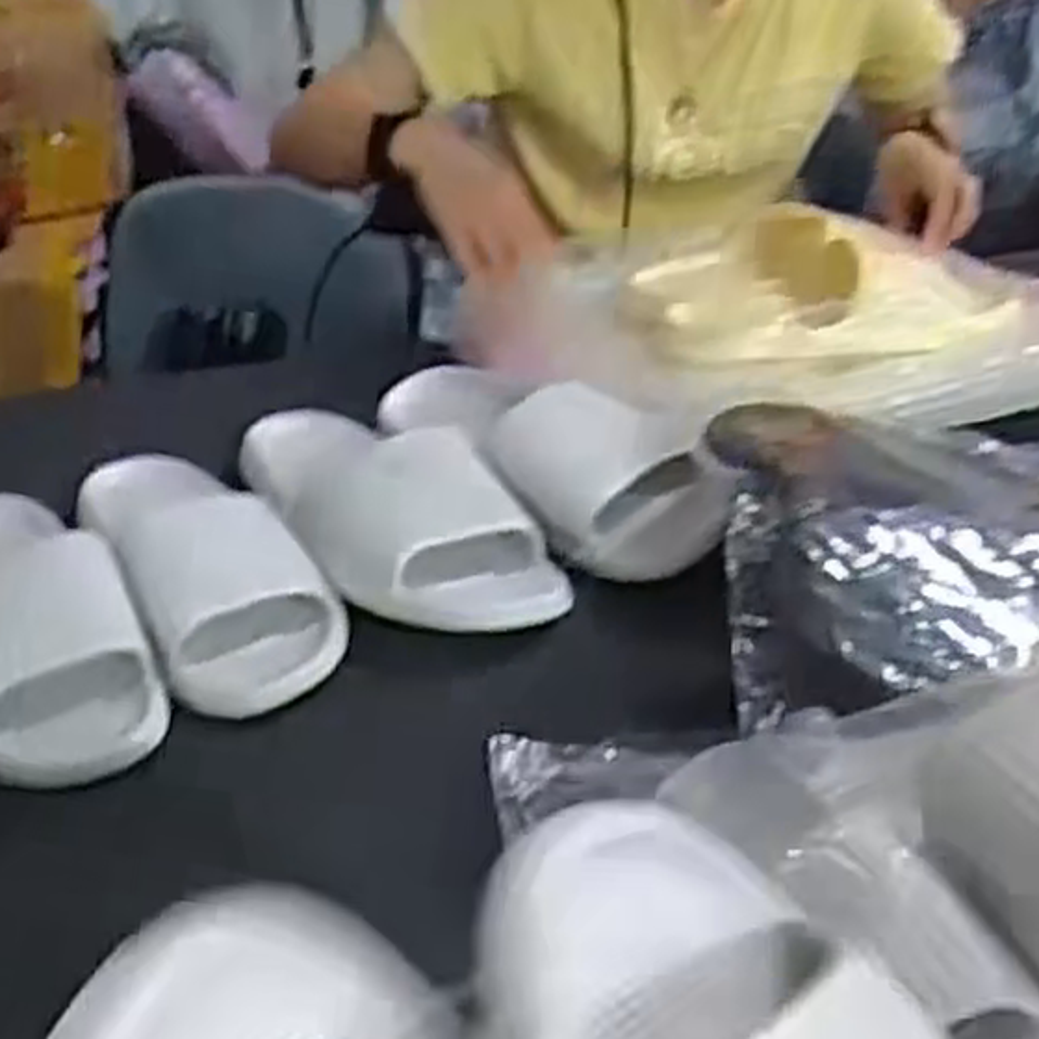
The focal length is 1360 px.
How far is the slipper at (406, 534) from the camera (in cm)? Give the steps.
Edges: (246, 433), (571, 608)
Physical span across the view ≈ 22.1 cm
Apparent span = √((571 - 246)² + (608 - 433)²) = 369 px
Distance = focal length · physical span / apparent span = 1360 · 22.1 / 369 = 81.5 cm
